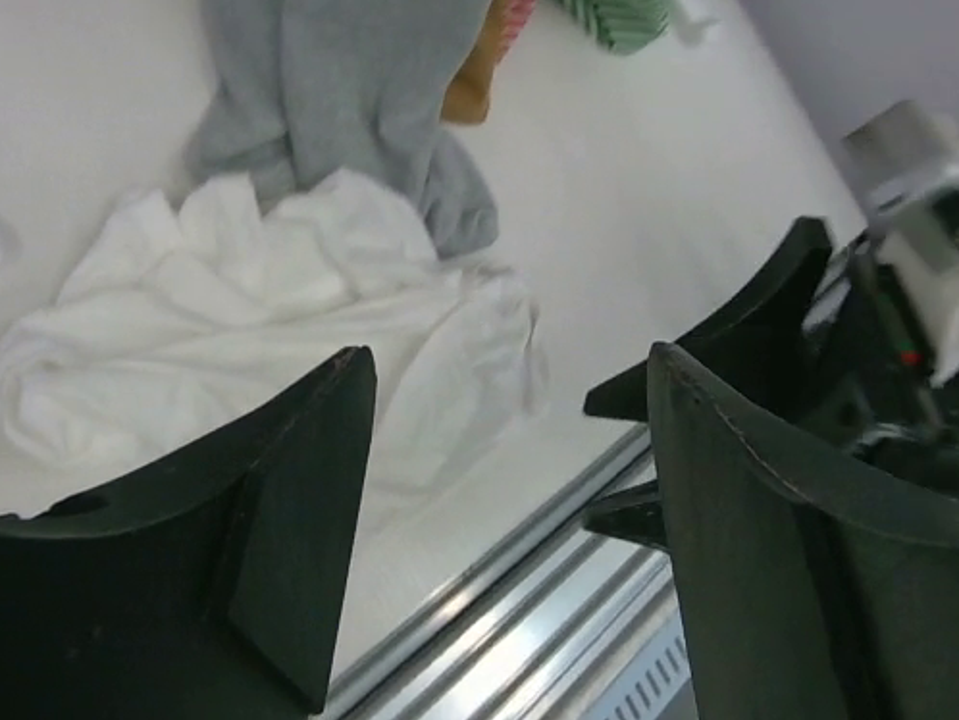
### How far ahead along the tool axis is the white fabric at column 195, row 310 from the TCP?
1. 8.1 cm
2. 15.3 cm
2

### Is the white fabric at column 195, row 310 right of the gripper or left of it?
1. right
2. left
2

